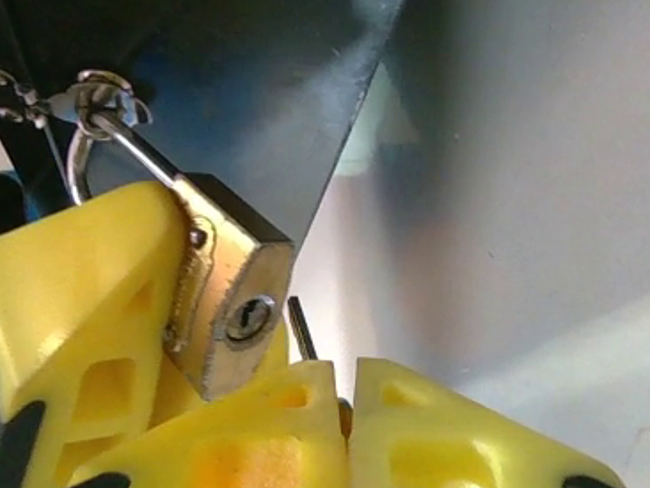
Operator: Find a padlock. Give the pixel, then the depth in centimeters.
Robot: (226, 283), 11.2cm
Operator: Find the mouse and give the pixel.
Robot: Not in view.
